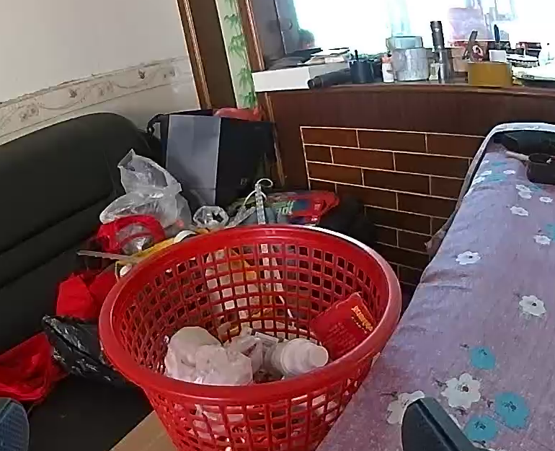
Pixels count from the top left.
What is the direct line distance between the red packet located at [345, 325] and the small white bottle located at [295, 354] in centimeters? Tell me briefly.
4.3 cm
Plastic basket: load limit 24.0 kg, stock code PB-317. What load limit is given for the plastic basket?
24.0 kg
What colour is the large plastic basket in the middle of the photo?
The basket is red.
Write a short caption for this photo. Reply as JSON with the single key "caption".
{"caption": "A plastic basket holding a few items, between a cluttered sofa and a surface covered in floral fabric"}
Check: the red packet located at [345, 325] nearer than 20 cm to camera? Yes or no?
No
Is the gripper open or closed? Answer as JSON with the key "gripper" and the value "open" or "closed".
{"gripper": "open"}
